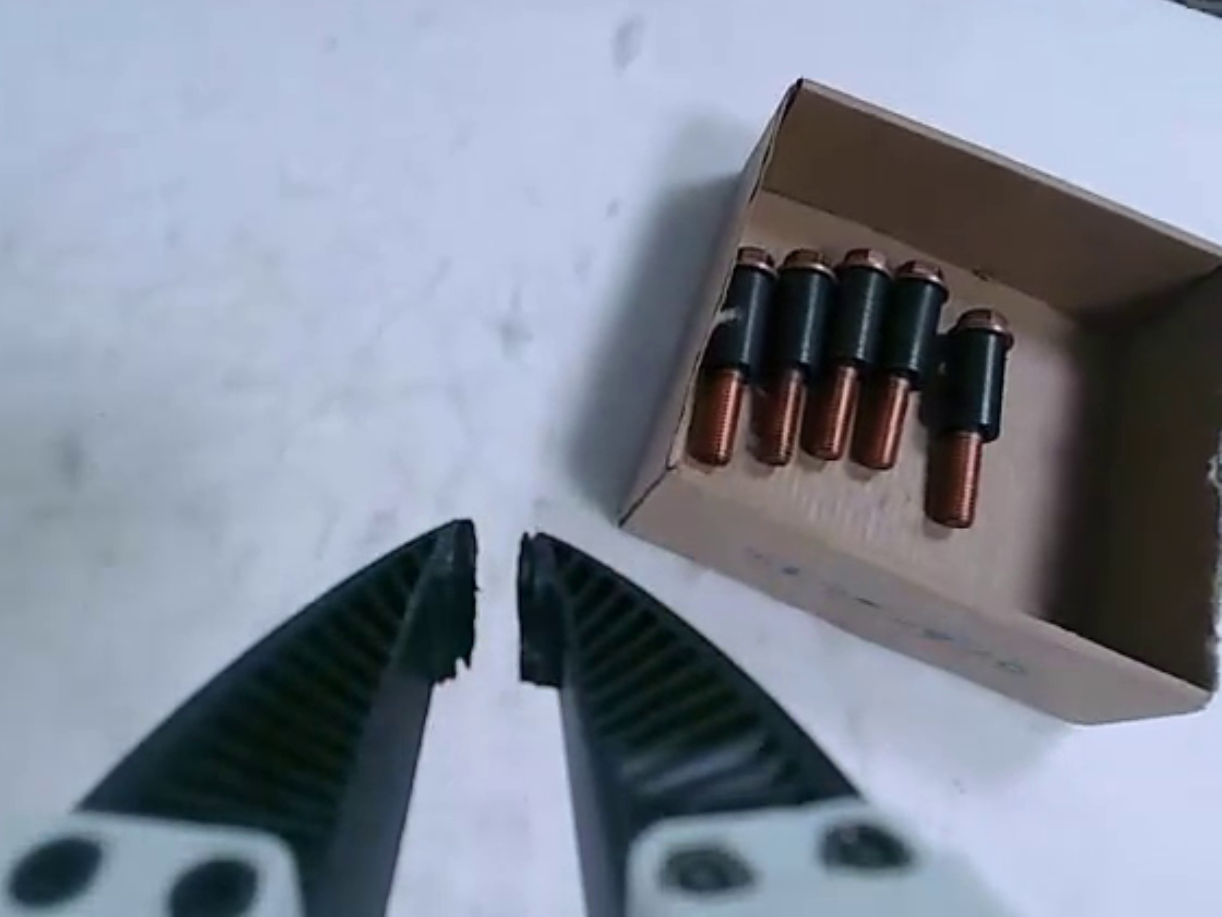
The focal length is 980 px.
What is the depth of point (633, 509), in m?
0.28
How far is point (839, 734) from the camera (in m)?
0.28
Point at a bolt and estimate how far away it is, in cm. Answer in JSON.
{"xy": [983, 339], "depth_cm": 31.6}
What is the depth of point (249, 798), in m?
0.08
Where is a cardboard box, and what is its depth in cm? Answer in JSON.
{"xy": [1074, 601], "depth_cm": 30.3}
